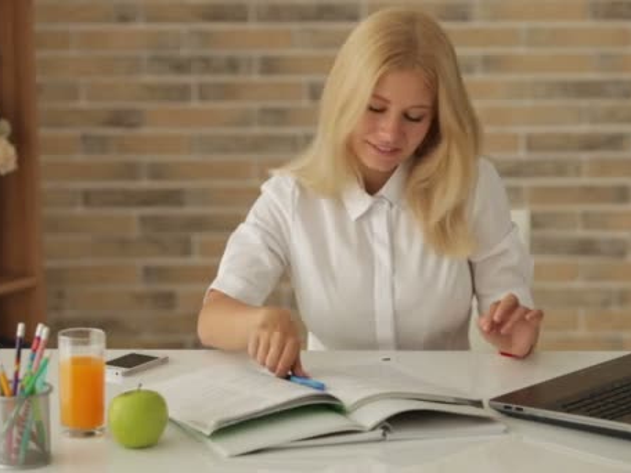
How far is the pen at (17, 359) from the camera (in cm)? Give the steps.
Edges: (21, 322), (13, 395)
Real span across the line of sight: about 9.8 cm
Span in the image = sqrt((21 - 13)^2 + (395 - 322)^2) = 73 px
Focal length: about 1860 px
Distance = focal length * real span / span in the image = 1860 * 9.8 / 73 = 249.7 cm
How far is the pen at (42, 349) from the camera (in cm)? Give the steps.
Edges: (45, 325), (36, 369)
Real span across the line of sight: about 6.0 cm
Span in the image = sqrt((45 - 36)^2 + (369 - 325)^2) = 45 px
Distance = focal length * real span / span in the image = 1860 * 6.0 / 45 = 248.0 cm
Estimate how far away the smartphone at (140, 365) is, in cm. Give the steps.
Edges: (108, 373), (166, 355)
Real span across the line of sight: about 9.4 cm
Span in the image = sqrt((166 - 108)^2 + (373 - 355)^2) = 61 px
Distance = focal length * real span / span in the image = 1860 * 9.4 / 61 = 286.6 cm
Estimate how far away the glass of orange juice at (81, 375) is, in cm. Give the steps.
Edges: (81, 327), (81, 436)
Real span across the line of sight: about 15.0 cm
Span in the image = 436 - 327 = 109 px
Distance = focal length * real span / span in the image = 1860 * 15.0 / 109 = 256.0 cm
